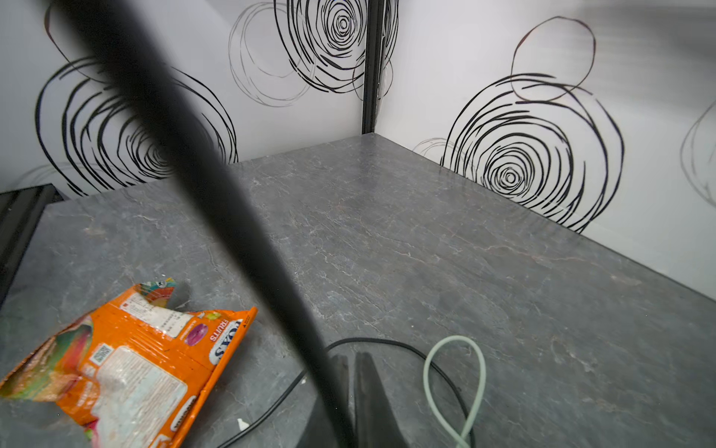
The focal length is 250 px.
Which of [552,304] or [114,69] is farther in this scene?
[552,304]

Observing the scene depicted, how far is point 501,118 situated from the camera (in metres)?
0.501

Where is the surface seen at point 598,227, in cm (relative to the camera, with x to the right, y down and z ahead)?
(41.6, 0.9, 41.7)

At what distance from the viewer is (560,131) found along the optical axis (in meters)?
0.429

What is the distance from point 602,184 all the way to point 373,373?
1.716ft

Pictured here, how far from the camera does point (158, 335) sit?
0.202 m

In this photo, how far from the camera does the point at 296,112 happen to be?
2.155ft

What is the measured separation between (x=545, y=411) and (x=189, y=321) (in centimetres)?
31.4

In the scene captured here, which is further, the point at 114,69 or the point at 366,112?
the point at 366,112

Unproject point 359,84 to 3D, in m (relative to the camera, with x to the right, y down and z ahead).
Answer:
(0.027, -0.372, 0.723)

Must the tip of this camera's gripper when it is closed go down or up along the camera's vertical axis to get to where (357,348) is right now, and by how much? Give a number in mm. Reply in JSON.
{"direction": "down", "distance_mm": 68}

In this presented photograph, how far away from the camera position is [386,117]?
29.90 inches

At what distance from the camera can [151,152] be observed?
1.717 ft

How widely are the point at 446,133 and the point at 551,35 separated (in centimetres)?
23.5

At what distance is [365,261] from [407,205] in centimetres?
15.7

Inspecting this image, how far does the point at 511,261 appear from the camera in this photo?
35.1 cm

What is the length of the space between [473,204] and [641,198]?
0.733 feet

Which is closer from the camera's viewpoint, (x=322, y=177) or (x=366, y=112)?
(x=322, y=177)

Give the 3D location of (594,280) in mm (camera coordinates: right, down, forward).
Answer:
(322, 72, 329)

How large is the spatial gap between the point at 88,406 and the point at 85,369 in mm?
29

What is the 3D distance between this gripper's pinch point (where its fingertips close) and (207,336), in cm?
17.6

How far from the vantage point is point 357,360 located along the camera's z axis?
0.794 feet

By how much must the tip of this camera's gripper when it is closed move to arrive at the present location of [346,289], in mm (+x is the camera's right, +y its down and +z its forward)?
(-3, 26, 212)

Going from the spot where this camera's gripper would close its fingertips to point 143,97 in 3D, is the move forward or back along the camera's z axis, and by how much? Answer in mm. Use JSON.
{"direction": "back", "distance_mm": 17}

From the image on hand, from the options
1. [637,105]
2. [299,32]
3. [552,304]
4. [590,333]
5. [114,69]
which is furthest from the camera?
[299,32]

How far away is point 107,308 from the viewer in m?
0.214

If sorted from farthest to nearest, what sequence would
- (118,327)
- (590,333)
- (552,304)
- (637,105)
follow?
(637,105)
(552,304)
(590,333)
(118,327)
